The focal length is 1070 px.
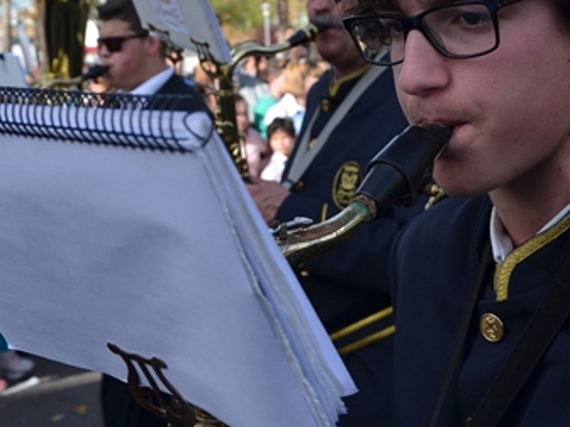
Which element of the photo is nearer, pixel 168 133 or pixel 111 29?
pixel 168 133

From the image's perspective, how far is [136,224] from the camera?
1.08 m

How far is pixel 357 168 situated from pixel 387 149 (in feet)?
6.02

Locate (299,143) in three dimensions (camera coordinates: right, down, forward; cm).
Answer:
(5, -26, 396)

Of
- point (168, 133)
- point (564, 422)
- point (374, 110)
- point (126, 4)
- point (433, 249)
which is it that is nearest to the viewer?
point (168, 133)

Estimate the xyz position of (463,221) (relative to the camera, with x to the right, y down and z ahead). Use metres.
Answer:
(0.32, 0.01, 1.93)

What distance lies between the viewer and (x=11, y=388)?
758 centimetres

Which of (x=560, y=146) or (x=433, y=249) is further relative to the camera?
(x=433, y=249)

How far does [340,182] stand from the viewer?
3428mm

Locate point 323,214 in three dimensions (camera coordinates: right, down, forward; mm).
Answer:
(120, 1, 3369)

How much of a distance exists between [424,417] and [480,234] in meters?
0.32

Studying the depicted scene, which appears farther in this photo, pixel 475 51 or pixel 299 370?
pixel 475 51

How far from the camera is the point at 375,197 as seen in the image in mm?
1551

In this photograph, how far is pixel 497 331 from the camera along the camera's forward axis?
1671mm

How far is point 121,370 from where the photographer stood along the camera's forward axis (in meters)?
1.35

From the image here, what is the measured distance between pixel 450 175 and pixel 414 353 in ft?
1.50

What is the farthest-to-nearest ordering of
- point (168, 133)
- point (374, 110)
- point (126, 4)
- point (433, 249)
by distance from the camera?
point (126, 4) → point (374, 110) → point (433, 249) → point (168, 133)

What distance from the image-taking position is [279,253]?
1063mm

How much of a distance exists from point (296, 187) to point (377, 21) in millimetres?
1895

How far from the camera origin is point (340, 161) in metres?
3.50

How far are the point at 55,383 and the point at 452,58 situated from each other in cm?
662

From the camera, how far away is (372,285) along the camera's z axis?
129 inches

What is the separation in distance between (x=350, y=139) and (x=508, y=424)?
6.47 ft
